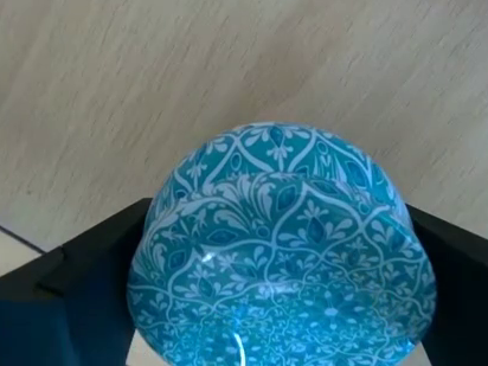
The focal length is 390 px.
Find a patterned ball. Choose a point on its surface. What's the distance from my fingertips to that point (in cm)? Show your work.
Where the fingertips would meet: pixel (275, 216), depth ≈ 10.9 cm
Patterned ball: pixel (282, 276), depth ≈ 6.8 cm
Forward = object depth - fingertip depth = 6.8 - 10.9 = -4.1 cm
Right of the fingertips ≈ -0.3 cm
Down from the fingertips ≈ 0.4 cm
Total distance = √(forward² + right² + down²) = √((-4.1)² + (-0.3)² + 0.4²) = 4.1 cm
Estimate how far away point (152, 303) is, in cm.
7.2
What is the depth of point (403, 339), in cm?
7.3
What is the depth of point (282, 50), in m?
0.11
